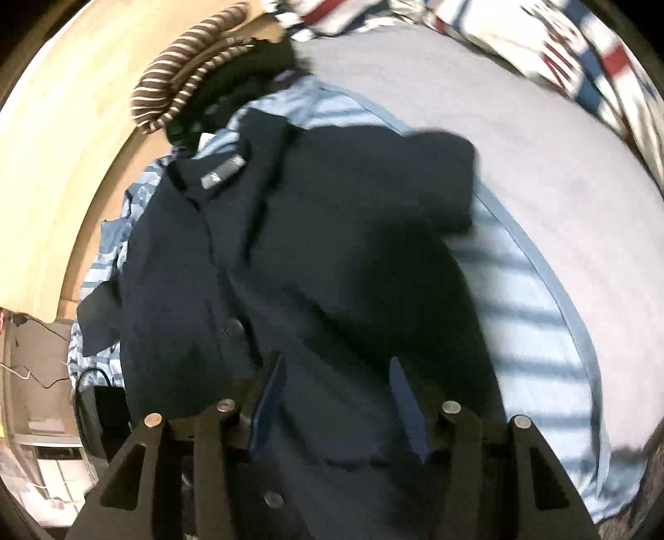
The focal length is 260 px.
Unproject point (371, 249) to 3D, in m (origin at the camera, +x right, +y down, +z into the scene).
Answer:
(0.029, -0.027, 0.186)

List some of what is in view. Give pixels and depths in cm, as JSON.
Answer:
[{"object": "striped blue garment", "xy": [531, 332], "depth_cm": 14.5}]

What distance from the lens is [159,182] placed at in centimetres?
28.3

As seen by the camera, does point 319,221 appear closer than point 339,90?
Yes

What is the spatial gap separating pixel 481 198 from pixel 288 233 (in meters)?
0.171

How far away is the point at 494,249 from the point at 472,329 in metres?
0.068

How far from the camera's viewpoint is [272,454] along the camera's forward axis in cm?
18.3

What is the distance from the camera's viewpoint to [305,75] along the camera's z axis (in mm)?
289

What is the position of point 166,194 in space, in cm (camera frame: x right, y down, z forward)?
(-23.2, -13.0, 28.6)

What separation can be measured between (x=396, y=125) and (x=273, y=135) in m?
0.132

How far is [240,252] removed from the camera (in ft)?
0.773

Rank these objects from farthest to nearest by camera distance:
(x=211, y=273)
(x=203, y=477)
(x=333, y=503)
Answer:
(x=211, y=273) > (x=333, y=503) > (x=203, y=477)

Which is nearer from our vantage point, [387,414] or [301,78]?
[387,414]

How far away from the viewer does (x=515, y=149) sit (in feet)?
0.576

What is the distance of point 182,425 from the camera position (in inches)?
2.73

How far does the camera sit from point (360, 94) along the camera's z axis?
0.843ft

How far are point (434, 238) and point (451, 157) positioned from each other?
65 millimetres

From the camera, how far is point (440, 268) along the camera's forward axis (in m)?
0.168
